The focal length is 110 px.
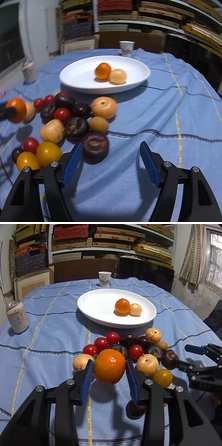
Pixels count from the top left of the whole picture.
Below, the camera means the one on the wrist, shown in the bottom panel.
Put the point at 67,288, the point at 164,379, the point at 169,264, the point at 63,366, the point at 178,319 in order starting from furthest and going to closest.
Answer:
the point at 169,264
the point at 67,288
the point at 178,319
the point at 63,366
the point at 164,379

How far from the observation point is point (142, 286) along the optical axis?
630mm

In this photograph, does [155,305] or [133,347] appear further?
[155,305]

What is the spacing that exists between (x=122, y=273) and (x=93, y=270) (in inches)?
15.53

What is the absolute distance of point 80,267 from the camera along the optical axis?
3.677 feet

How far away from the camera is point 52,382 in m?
0.150

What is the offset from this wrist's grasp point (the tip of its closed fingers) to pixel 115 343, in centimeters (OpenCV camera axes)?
(1.3, -1.9, 9.2)

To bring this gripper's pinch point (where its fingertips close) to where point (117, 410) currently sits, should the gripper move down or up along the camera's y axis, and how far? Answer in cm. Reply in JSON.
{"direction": "down", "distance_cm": 7.9}

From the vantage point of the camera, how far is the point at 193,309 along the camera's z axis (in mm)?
1217

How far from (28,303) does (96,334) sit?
0.383 metres

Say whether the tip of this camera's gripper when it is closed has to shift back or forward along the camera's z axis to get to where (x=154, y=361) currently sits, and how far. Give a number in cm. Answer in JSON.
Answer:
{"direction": "forward", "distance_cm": 3.9}

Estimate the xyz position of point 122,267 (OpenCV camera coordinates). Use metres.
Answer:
(0.154, -0.889, 1.181)

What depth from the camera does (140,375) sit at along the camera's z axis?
0.085 m

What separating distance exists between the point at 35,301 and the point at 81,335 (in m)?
0.340

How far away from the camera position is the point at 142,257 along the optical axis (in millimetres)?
1253

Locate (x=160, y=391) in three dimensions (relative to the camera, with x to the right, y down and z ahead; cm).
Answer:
(3.6, 4.0, 6.2)

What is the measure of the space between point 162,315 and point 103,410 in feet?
1.177

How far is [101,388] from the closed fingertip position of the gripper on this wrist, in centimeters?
6.0

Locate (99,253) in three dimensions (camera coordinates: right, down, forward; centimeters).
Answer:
(-15.1, -113.6, 112.9)

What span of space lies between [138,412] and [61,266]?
4.994ft

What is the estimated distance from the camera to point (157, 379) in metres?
0.151

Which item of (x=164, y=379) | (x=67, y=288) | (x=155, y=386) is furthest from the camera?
(x=67, y=288)

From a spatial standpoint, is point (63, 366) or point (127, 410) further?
point (63, 366)

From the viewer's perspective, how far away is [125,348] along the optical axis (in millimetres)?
203

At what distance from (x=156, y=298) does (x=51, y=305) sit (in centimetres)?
49.4

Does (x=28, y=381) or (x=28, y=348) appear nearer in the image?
(x=28, y=381)

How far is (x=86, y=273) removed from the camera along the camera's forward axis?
1181 mm
